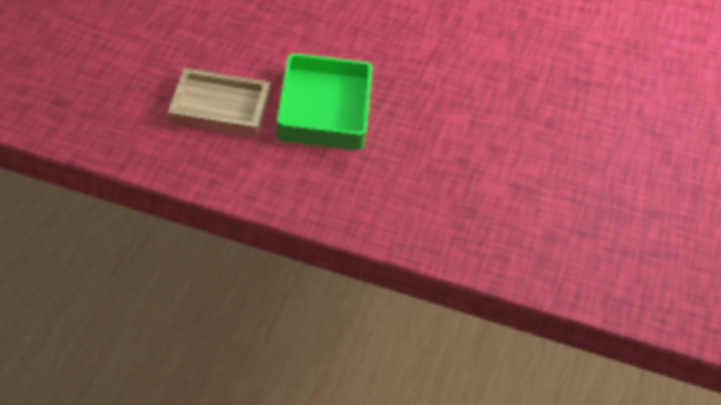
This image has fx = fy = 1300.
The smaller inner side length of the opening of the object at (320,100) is 7.0 centimetres.
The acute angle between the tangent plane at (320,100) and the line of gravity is 90 deg.
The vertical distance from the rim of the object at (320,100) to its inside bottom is 1.6 centimetres.
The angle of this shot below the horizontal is 45 deg.
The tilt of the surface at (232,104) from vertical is 90 deg.
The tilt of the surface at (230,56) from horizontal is 0 deg.
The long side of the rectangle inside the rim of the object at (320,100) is 9.2 centimetres.
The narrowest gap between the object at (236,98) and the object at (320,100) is 1.2 centimetres.
